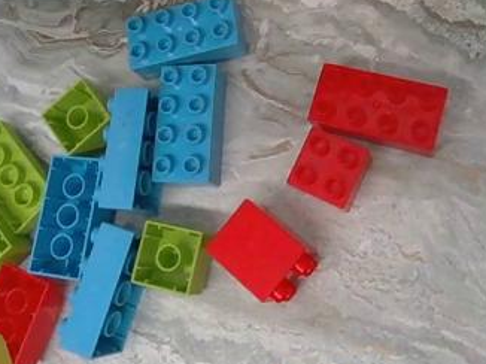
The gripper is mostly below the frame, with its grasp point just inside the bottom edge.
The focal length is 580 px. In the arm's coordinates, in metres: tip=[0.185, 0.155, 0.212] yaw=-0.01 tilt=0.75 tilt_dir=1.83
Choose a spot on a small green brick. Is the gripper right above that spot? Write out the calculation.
Small green brick: at (172, 263)
Going straight down, the gripper lands at: (397, 318)
Gap right in the picture: about -0.109 m
Gap up in the picture: about 0.028 m
Picture right, in the arm's axes = (cos(yaw), sin(yaw)) = (cos(-0.01), sin(-0.01)) = (1.000, -0.010)
Picture up, in the arm's axes = (-sin(yaw), cos(yaw)) = (0.010, 1.000)
Move = gap right * picture right + gap up * picture up = -0.109 * (1.000, -0.010) + 0.028 * (0.010, 1.000) = (-0.109, 0.029) m
Target = tip + move = (0.185, 0.155) + (-0.109, 0.029) = (0.076, 0.184) m
Length of the move = sqrt((-0.109)^2 + 0.029^2) = 0.113 m
Lined up (within 0.02 m)? 0.113 >= 0.02, so no
